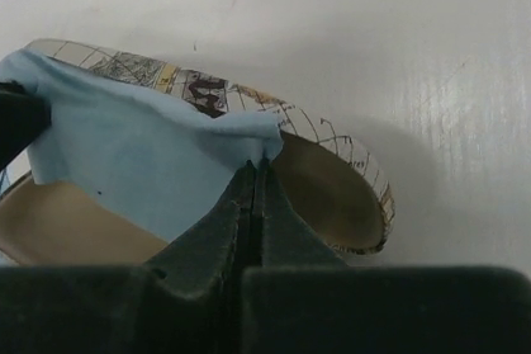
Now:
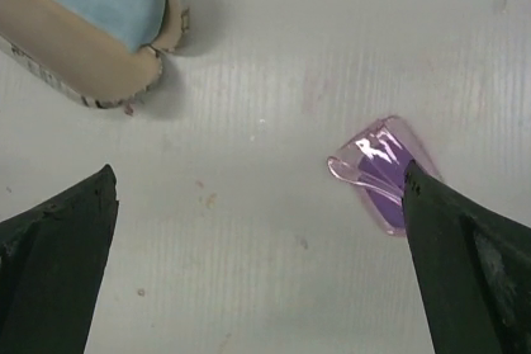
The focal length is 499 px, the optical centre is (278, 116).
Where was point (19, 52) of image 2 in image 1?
hidden
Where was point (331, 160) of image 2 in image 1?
out of view
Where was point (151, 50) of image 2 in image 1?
hidden
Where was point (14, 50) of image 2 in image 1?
hidden
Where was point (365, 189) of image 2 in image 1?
out of view
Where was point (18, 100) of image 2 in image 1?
hidden
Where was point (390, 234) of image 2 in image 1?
out of view
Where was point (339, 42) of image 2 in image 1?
out of view
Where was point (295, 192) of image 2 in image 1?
out of view
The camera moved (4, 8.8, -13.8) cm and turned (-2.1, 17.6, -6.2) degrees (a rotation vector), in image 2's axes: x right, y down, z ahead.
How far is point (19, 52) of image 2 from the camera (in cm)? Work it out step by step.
Same point in image 1: hidden, so can't triangulate
Depth by eye ≈ 27.2 cm
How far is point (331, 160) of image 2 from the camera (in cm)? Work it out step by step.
Same point in image 1: out of view, so can't triangulate
Depth by eye ≈ 28.6 cm
